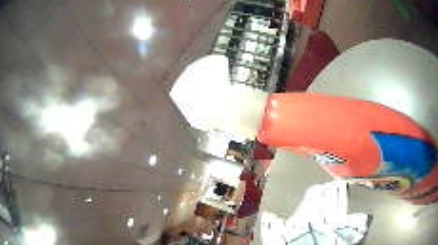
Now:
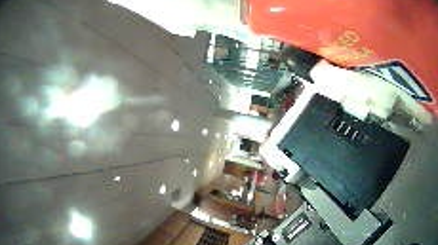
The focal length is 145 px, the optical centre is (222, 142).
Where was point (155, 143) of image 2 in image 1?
[130, 174]
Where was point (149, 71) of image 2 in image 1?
[138, 105]
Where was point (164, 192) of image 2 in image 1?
[132, 226]
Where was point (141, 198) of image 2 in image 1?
[109, 226]
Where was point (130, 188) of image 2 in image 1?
[99, 214]
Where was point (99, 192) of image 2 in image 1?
[70, 209]
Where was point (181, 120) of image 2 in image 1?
[160, 156]
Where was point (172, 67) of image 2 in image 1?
[159, 106]
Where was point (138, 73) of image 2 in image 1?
[128, 105]
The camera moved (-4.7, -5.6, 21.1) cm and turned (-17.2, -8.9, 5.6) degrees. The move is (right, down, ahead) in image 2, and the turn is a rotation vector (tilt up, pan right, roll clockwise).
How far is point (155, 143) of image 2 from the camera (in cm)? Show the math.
Match in image 1: (130, 174)
Lens distortion: too large to triangulate
Depth by eye ≈ 287.9 cm
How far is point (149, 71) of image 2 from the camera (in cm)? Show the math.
Match in image 1: (138, 105)
Lens distortion: too large to triangulate
Depth by eye ≈ 221.9 cm
